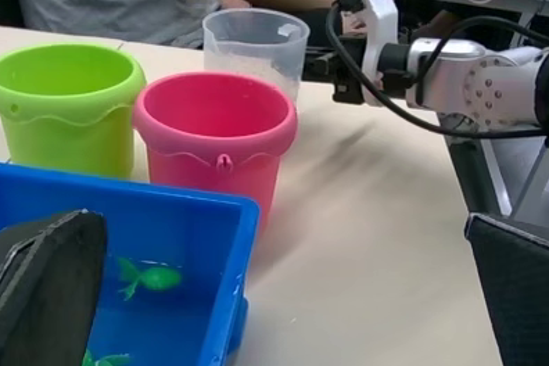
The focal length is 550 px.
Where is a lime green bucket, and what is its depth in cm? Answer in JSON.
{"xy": [61, 99], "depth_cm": 36.3}
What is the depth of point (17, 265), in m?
0.07
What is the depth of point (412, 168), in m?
0.52
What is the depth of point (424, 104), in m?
0.48
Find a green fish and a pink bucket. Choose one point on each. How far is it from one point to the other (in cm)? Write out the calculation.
Green fish: pixel (157, 279), depth: about 33.2 cm
Pink bucket: pixel (210, 112), depth: about 44.1 cm
Difference in the image plane: about 12.0 cm
Depth difference = 44.1 - 33.2 = 10.9 cm
Total distance = sqrt(difference in the image plane^2 + depth difference^2) = sqrt(12.0^2 + 10.9^2) = 16.2 cm
